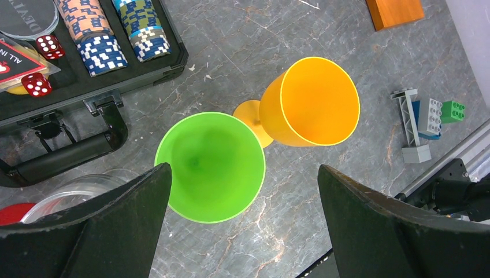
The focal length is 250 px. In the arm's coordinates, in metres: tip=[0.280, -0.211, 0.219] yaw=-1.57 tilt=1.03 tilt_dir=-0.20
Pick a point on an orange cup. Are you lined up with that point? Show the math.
Orange cup: at (305, 113)
Spot straight below the gripper: (198, 170)
Error right in the picture: about 0.107 m
Error up in the picture: about 0.065 m
Picture right, in the arm's axes = (cos(yaw), sin(yaw)) = (cos(-1.57), sin(-1.57)) = (0.001, -1.000)
Picture up, in the arm's axes = (-sin(yaw), cos(yaw)) = (1.000, 0.001)
Move = error right * picture right + error up * picture up = 0.107 * (0.001, -1.000) + 0.065 * (1.000, 0.001) = (0.065, -0.107) m
Goal = tip + move = (0.280, -0.211) + (0.065, -0.107) = (0.345, -0.318) m
Length of the move = sqrt(0.065^2 + (-0.107)^2) = 0.125 m
Lined up (within 0.02 m)? 0.125 >= 0.02, so no
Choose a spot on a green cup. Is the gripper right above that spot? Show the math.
Green cup: at (220, 189)
Spot straight below the gripper: (198, 170)
Error right in the picture: about 0.006 m
Error up in the picture: about -0.018 m
Picture right, in the arm's axes = (cos(yaw), sin(yaw)) = (cos(-1.57), sin(-1.57)) = (0.001, -1.000)
Picture up, in the arm's axes = (-sin(yaw), cos(yaw)) = (1.000, 0.001)
Move = error right * picture right + error up * picture up = 0.006 * (0.001, -1.000) + (-0.018) * (1.000, 0.001) = (-0.018, -0.006) m
Goal = tip + move = (0.280, -0.211) + (-0.018, -0.006) = (0.262, -0.217) m
Length of the move = sqrt((-0.018)^2 + (-0.006)^2) = 0.019 m
Lined up (within 0.02 m)? 0.019 < 0.02, so yes
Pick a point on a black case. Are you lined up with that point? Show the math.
Black case: at (29, 112)
Spot straight below the gripper: (198, 170)
Error right in the picture: about -0.172 m
Error up in the picture: about 0.056 m
Picture right, in the arm's axes = (cos(yaw), sin(yaw)) = (cos(-1.57), sin(-1.57)) = (0.001, -1.000)
Picture up, in the arm's axes = (-sin(yaw), cos(yaw)) = (1.000, 0.001)
Move = error right * picture right + error up * picture up = -0.172 * (0.001, -1.000) + 0.056 * (1.000, 0.001) = (0.056, 0.172) m
Goal = tip + move = (0.280, -0.211) + (0.056, 0.172) = (0.336, -0.039) m
Length of the move = sqrt(0.056^2 + 0.172^2) = 0.181 m
Lined up (within 0.02 m)? 0.181 >= 0.02, so no
